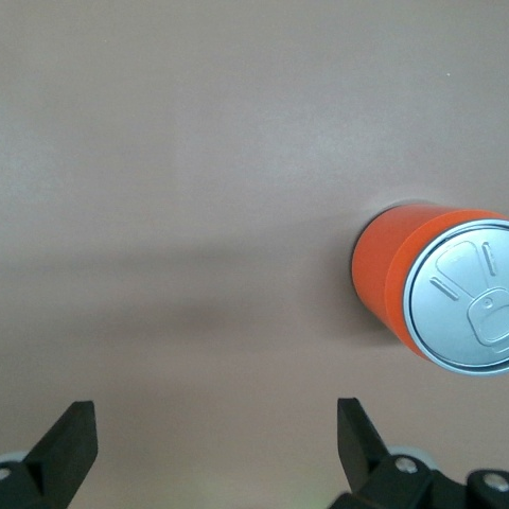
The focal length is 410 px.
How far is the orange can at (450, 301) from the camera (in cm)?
42.6
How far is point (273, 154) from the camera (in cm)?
59.7
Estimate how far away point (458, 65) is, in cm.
56.6
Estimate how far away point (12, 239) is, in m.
0.63
